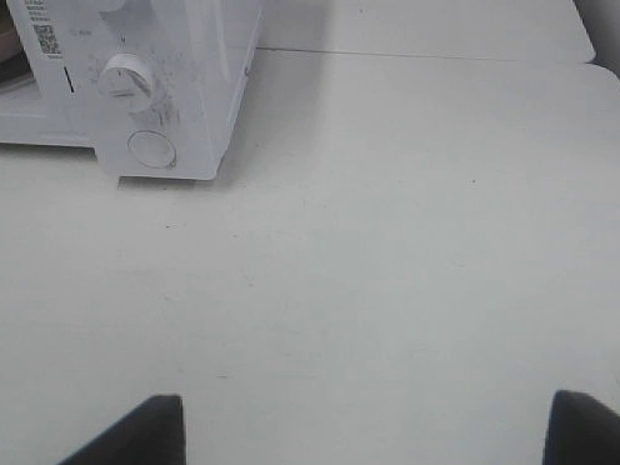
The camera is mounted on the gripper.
Question: Reading the camera's view from left to right, is the gripper reached before the round button located at [154, 150]?
Answer: no

Question: To shove the white microwave located at [131, 80] toward the middle of the image, which side of it do you press on, left or right?
Answer: left

Question: Which gripper side, left or right, should face away from the round button located at [154, 150] for a sideways push, as the camera sees it?
Answer: right

